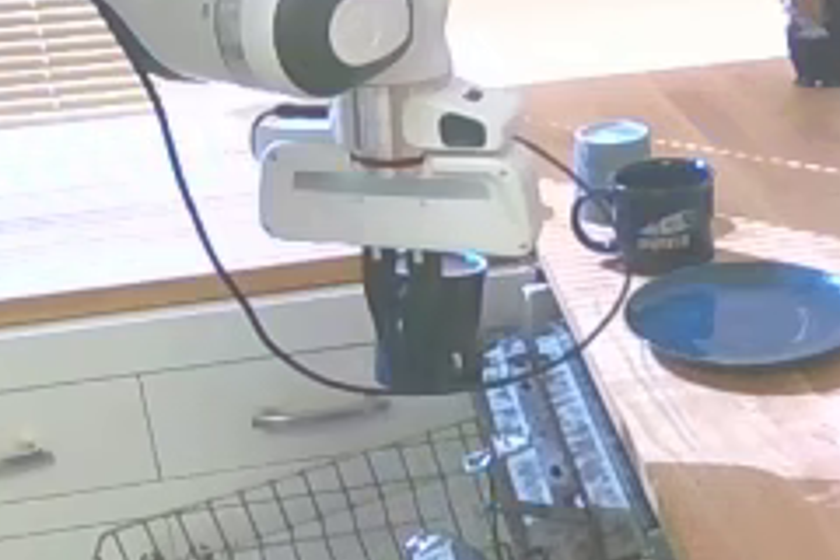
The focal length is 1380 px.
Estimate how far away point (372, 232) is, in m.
0.957
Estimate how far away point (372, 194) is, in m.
0.946
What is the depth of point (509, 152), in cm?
92.3
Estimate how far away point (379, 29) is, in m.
0.829
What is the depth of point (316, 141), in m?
0.942
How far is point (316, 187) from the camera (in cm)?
95.4
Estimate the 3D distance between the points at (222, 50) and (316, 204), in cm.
16.9
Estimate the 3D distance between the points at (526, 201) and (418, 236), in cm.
8.2
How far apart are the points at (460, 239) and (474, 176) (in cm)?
4.7
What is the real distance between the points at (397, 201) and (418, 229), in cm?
2.4
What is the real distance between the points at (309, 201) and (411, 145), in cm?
10.2
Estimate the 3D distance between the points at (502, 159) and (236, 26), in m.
0.196
